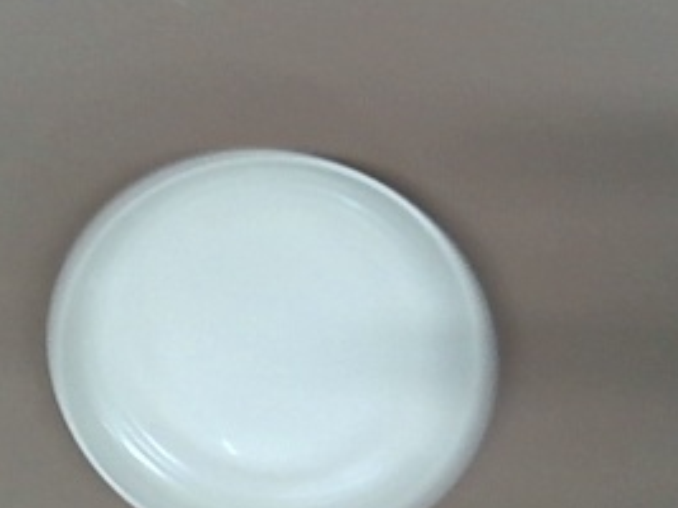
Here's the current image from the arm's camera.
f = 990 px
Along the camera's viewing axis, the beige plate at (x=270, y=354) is 46.7 centimeters out.
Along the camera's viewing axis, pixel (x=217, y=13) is 42.2 centimeters out.
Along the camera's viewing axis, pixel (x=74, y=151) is 44.2 centimeters out.
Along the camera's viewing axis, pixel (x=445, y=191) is 44.3 centimeters out.
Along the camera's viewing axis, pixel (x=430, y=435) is 46.7 centimeters out.
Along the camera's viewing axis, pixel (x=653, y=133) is 43.3 centimeters out.
